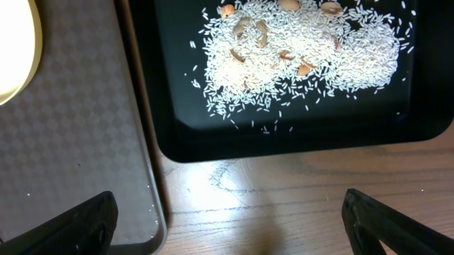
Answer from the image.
Prompt: how far forward along the gripper's axis is the black tray @ (345, 122) relative to the finger tips
Response: 15.6cm.

Prompt: How far does the black tray @ (345, 122) sit to either side of the jaws?
Response: Right 13.0cm.

